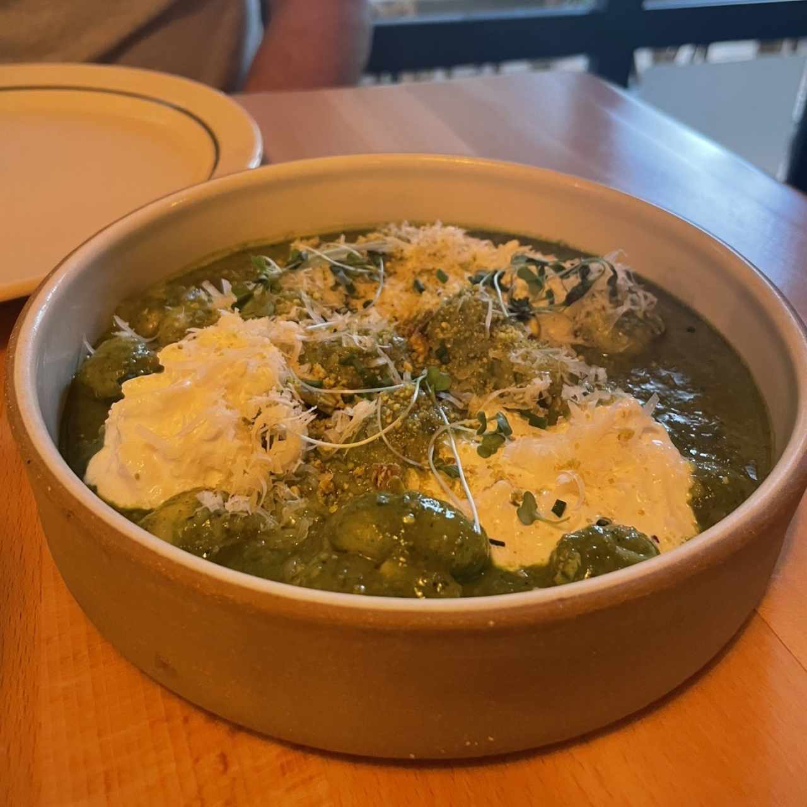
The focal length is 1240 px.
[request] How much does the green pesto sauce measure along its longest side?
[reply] Roughly 18.3 cm.
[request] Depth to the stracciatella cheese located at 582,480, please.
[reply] About 31.0 cm.
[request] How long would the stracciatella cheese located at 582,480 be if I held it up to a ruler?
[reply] 5.4 cm end to end.
